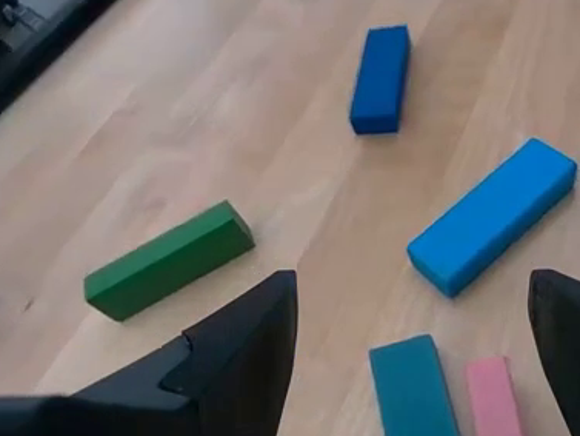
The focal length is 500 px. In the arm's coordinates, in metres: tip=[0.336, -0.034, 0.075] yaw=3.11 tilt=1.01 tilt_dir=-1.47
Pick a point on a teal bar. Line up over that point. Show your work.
Teal bar: at (417, 399)
Spot straight below the gripper: (436, 397)
Offset right in the image ≈ -0.007 m
Offset up in the image ≈ 0.000 m
Image right, in the arm's axes = (cos(yaw), sin(yaw)) = (cos(3.11), sin(3.11)) = (-1.000, 0.032)
Image up, in the arm's axes = (-sin(yaw), cos(yaw)) = (-0.032, -1.000)
Move = offset right × image right + offset up × image up = -0.007 × (-1.000, 0.032) + 0.000 × (-0.032, -1.000) = (0.007, 0.000) m
New position = tip + move = (0.336, -0.034) + (0.007, 0.000) = (0.343, -0.034) m
Distance to move = √(0.007² + 0.000²) = 0.007 m
Already lined up (within 0.02 m)? 0.007 < 0.02, so yes
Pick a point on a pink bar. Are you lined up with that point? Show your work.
Pink bar: at (494, 410)
Spot straight below the gripper: (436, 397)
Offset right in the image ≈ 0.017 m
Offset up in the image ≈ -0.007 m
Image right, in the arm's axes = (cos(yaw), sin(yaw)) = (cos(3.11), sin(3.11)) = (-1.000, 0.032)
Image up, in the arm's axes = (-sin(yaw), cos(yaw)) = (-0.032, -1.000)
Move = offset right × image right + offset up × image up = 0.017 × (-1.000, 0.032) + (-0.007) × (-0.032, -1.000) = (-0.017, 0.008) m
New position = tip + move = (0.336, -0.034) + (-0.017, 0.008) = (0.319, -0.026) m
Distance to move = √((-0.017)² + 0.008²) = 0.019 m
Lined up (within 0.02 m)? 0.019 < 0.02, so yes
